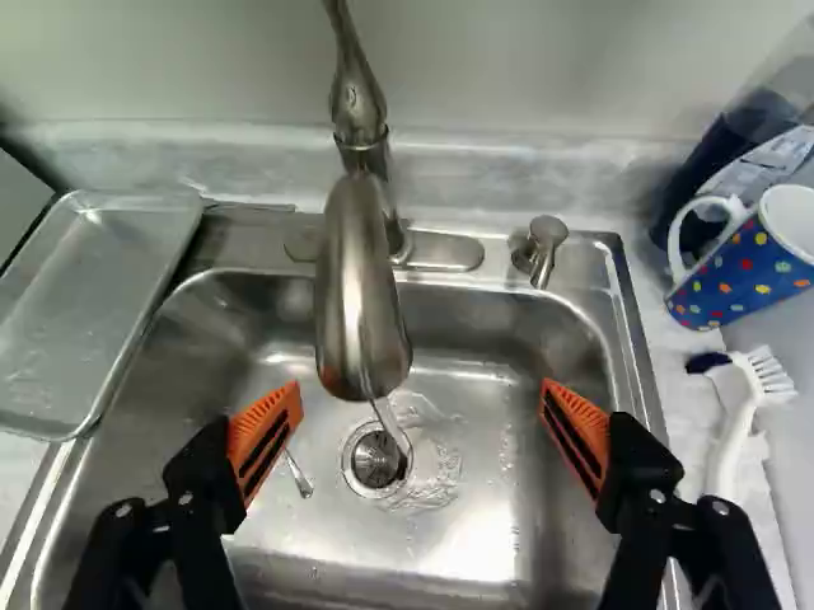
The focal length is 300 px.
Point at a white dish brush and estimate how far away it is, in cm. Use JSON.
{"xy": [738, 413], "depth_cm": 28.7}
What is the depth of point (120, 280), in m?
0.390
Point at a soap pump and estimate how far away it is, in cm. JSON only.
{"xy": [543, 248], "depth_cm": 35.1}
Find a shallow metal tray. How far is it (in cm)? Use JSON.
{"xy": [102, 299], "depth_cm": 37.9}
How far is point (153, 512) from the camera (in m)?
0.103
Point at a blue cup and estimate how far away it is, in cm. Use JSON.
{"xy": [744, 273], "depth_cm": 26.0}
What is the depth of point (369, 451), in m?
0.501
